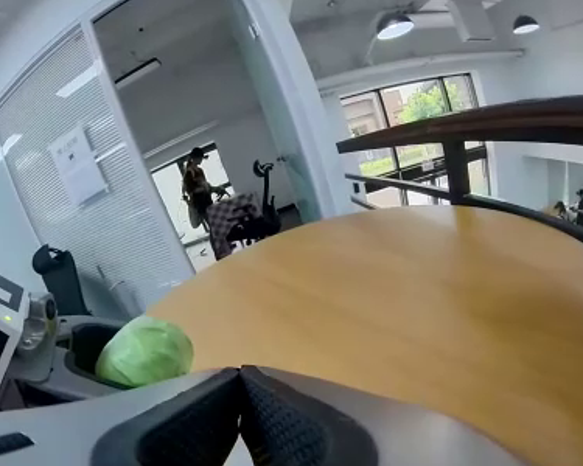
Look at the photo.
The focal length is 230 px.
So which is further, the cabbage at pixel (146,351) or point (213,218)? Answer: point (213,218)
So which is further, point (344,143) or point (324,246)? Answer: point (344,143)
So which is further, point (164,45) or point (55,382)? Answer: point (164,45)
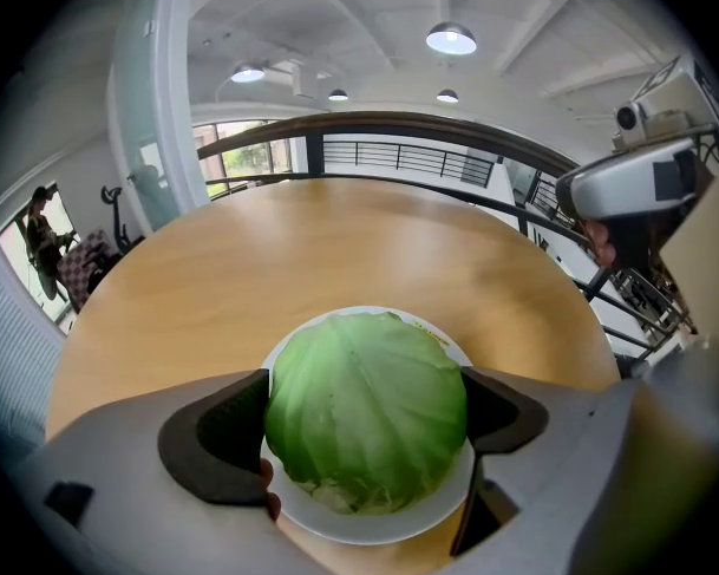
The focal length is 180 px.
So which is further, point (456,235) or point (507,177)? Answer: point (507,177)
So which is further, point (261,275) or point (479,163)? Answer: point (479,163)
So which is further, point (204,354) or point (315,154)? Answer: point (315,154)
